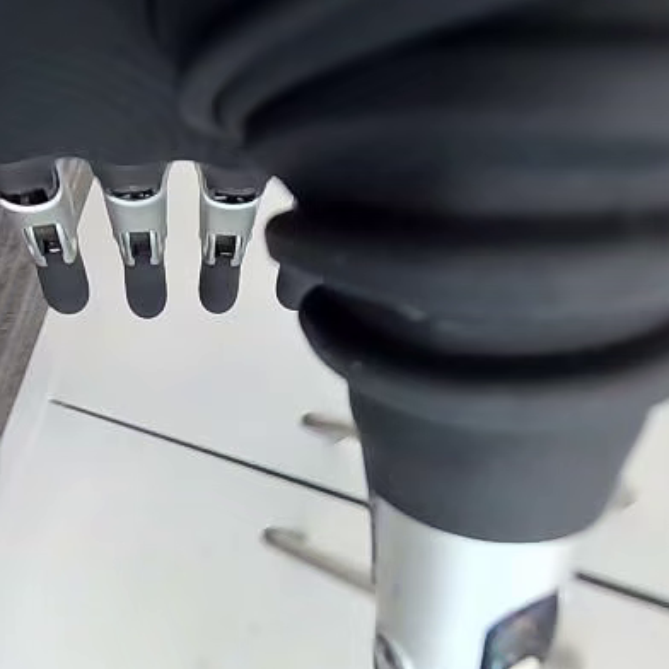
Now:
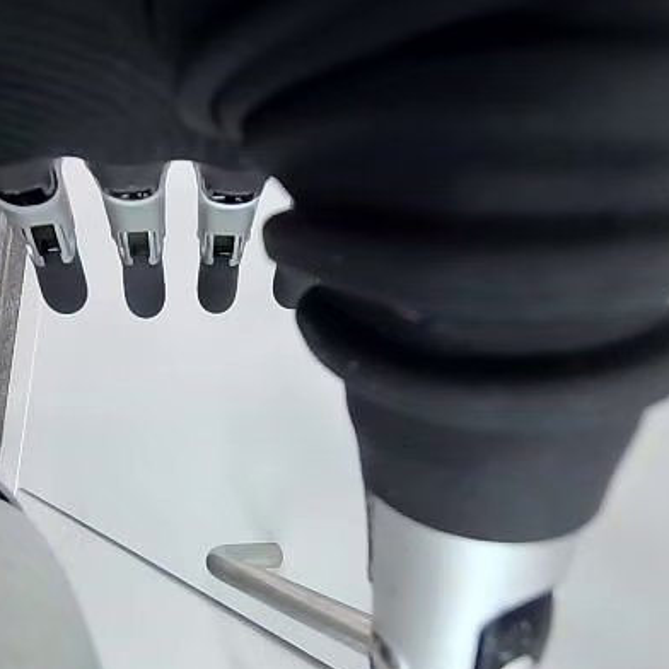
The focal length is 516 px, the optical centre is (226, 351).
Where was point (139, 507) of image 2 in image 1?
[199, 415]
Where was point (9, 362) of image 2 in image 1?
hidden
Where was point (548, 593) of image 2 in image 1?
on the gripper
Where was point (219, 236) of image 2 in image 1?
on the gripper
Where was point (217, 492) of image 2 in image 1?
[292, 399]
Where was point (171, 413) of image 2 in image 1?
[247, 341]
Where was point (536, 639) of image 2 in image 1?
on the gripper
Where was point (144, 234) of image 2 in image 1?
on the gripper
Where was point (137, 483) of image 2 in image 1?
[199, 396]
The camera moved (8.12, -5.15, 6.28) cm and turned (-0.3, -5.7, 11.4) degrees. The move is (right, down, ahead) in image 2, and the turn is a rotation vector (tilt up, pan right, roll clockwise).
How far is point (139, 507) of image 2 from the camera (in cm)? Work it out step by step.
Match in image 1: (199, 415)
Lens distortion: small
Corrected for the turn = (199, 415) rotated by (0.3, 5.7, -11.4) degrees = (263, 411)
Disparity in x = 263 - 139 = 124 px
Pixels from centre = 263 - 226 = 37 px
Depth = (focal length × move right - pixels from centre × move ahead) / disparity = (516 × 8.12 - 37 × 6.28) / 124 = (4189.92 - 232.36) / 124 = 3957.56 / 124 = 31.9 cm
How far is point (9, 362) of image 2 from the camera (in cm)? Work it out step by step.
Match in image 1: hidden, so can't triangulate
Depth by eye ≈ 56.2 cm
